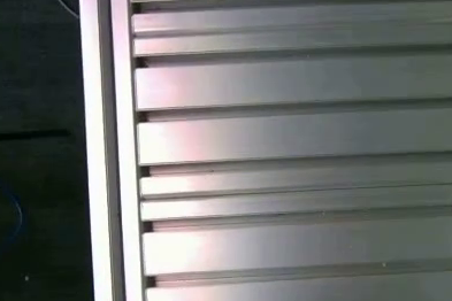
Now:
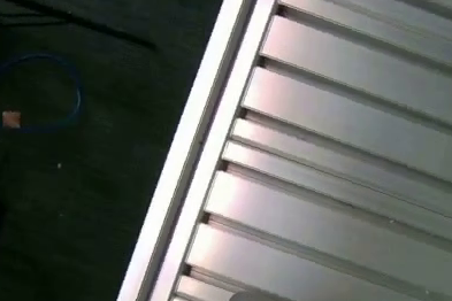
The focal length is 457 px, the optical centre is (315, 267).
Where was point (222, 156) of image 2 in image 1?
[142, 219]
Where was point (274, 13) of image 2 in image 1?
[134, 67]
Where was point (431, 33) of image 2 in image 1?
[288, 26]
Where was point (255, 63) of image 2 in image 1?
[137, 120]
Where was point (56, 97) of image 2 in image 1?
out of view
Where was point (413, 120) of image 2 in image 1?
[304, 112]
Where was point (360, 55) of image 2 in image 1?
[231, 73]
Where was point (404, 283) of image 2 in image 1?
[358, 265]
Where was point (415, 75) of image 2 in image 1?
[289, 70]
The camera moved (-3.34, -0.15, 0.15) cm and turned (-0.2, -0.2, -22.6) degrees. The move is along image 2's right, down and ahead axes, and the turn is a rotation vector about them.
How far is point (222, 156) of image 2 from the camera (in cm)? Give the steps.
Match in image 1: (142, 219)
Lens distortion: small
Without the rotation = (142, 219) rotated by (0.2, 0.2, 22.6) degrees = (176, 155)
Parallax in x = 176 - 222 = -46 px
Pixels from centre = 176 - 315 = -139 px
Depth = (focal length * move right - pixels from centre * move ahead) / parallax = (457 * (-3.34) - (-139) * 0.15) / (-46) = (-1526.38 - (-20.85)) / (-46) = -1505.53 / (-46) = 32.7 cm
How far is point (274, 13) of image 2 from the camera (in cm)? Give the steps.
Match in image 1: (134, 67)
Lens distortion: small
Without the rotation = (134, 67) rotated by (0.2, 0.2, 22.6) degrees = (227, 11)
Parallax in x = 227 - 274 = -47 px
Pixels from centre = 227 - 315 = -88 px
Depth = (focal length * move right - pixels from centre * move ahead) / parallax = (457 * (-3.34) - (-88) * 0.15) / (-47) = (-1526.38 - (-13.2)) / (-47) = -1513.18 / (-47) = 32.2 cm
